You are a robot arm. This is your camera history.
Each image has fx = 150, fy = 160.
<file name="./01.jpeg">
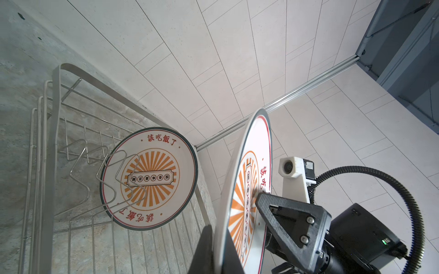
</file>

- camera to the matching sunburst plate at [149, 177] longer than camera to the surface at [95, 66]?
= no
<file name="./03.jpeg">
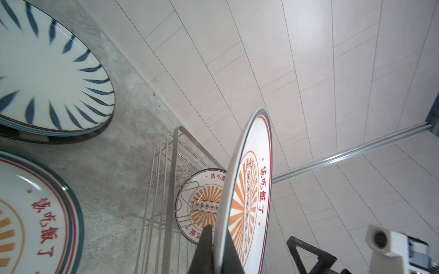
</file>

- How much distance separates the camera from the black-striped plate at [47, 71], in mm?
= 226
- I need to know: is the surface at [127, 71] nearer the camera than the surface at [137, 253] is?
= no
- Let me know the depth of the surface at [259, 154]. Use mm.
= 190
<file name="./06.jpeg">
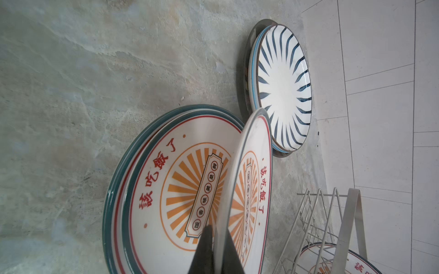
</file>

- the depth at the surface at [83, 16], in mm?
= 119
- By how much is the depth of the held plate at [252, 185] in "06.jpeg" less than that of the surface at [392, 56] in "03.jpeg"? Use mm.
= 343
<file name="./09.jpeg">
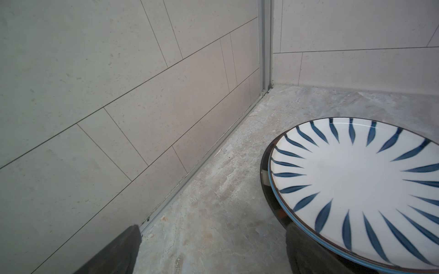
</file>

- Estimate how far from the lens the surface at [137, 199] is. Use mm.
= 281
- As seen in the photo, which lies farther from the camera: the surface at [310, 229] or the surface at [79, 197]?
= surface at [79, 197]
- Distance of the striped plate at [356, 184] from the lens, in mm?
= 185
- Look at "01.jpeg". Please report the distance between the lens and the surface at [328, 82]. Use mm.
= 799
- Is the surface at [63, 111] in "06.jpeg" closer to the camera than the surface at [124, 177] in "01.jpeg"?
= yes
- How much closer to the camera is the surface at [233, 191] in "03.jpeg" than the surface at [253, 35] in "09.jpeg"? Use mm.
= 284
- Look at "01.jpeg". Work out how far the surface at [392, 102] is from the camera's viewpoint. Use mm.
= 677
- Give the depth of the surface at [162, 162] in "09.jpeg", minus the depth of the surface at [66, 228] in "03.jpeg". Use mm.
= 102
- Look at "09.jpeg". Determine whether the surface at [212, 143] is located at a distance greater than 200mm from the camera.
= yes
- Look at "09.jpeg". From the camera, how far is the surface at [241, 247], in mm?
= 197
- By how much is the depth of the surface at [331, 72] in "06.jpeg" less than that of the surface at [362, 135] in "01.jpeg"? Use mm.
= 211
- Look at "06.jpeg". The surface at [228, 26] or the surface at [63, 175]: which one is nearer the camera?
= surface at [63, 175]
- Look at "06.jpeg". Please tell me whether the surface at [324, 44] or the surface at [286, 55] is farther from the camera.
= surface at [324, 44]
